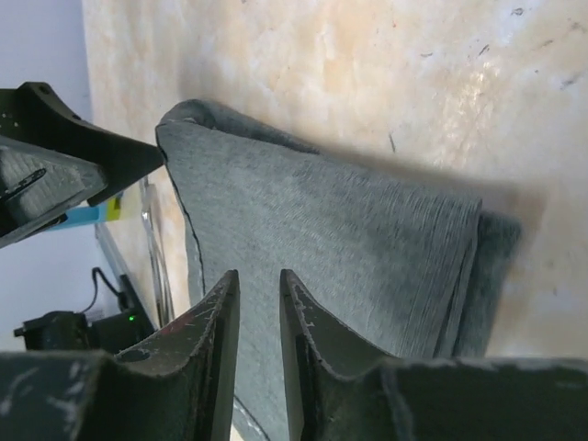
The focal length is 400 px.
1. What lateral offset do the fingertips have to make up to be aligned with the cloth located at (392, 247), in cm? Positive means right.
4.8
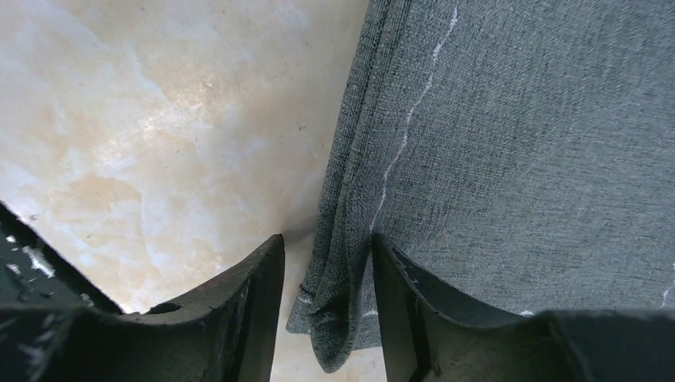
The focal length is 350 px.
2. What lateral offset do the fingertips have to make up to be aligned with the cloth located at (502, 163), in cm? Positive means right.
8.0
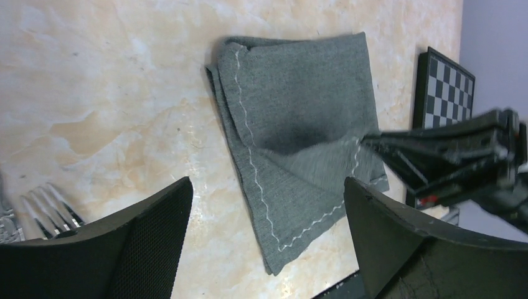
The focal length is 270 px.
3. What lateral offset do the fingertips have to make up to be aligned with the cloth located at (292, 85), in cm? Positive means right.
2.7
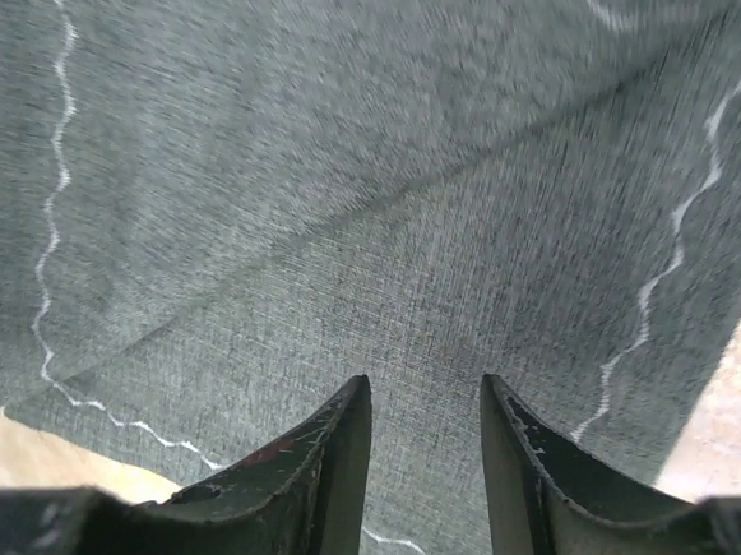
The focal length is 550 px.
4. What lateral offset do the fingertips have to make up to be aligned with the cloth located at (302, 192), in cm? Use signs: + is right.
-3.6
